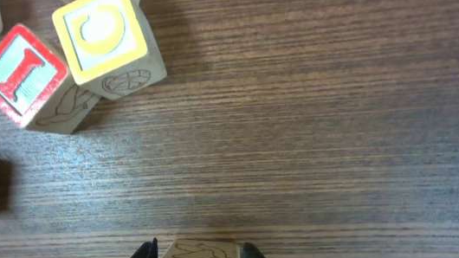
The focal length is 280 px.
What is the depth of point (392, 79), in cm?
11.6
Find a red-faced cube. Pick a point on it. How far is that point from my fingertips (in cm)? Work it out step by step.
Where the fingertips would meet: at (198, 256), depth ~ 9.5 cm
Red-faced cube: at (23, 77), depth ~ 10.4 cm
Forward = object depth - fingertip depth = 10.4 - 9.5 = 0.9 cm
Right of the fingertips ~ -6.5 cm
Down from the fingertips ~ -6.3 cm
Straight-line distance = sqrt(forward**2 + right**2 + down**2) = sqrt(0.9**2 + (-6.5)**2 + (-6.3)**2) = 9.1 cm
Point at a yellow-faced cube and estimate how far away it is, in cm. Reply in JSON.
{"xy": [102, 27], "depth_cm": 10.1}
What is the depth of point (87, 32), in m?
0.101
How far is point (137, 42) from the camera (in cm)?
9.9
